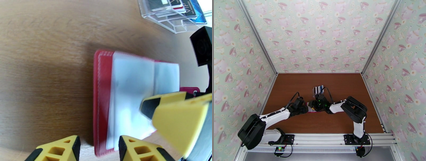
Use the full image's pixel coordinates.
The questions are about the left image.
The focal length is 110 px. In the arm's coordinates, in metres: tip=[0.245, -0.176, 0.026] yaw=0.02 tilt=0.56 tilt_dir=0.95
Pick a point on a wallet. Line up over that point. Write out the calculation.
Wallet: pixel (103, 105)
Going straight down, the gripper lands at: (101, 134)
Error right in the picture ≈ 0.003 m
Error up in the picture ≈ 0.029 m
Picture right, in the arm's axes = (cos(yaw), sin(yaw)) = (cos(0.02), sin(0.02)) = (1.000, 0.020)
Picture up, in the arm's axes = (-sin(yaw), cos(yaw)) = (-0.020, 1.000)
Move = error right * picture right + error up * picture up = 0.003 * (1.000, 0.020) + 0.029 * (-0.020, 1.000) = (0.002, 0.029) m
New position = tip + move = (0.245, -0.176) + (0.002, 0.029) = (0.247, -0.147) m
Distance to move = sqrt(0.002^2 + 0.029^2) = 0.029 m
Lined up to begin with (within 0.02 m)? 0.029 >= 0.02, so no
